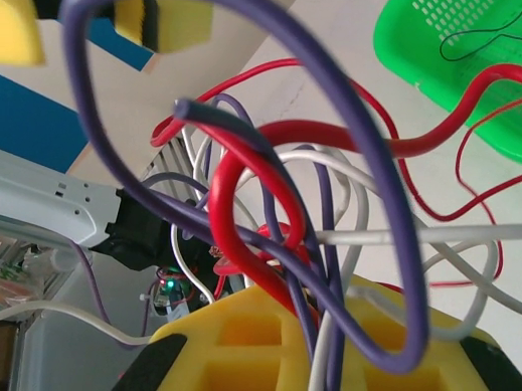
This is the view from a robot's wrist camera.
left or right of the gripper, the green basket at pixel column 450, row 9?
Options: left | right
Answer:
right
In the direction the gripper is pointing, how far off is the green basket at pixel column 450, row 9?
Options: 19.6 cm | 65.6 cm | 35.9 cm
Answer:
35.9 cm
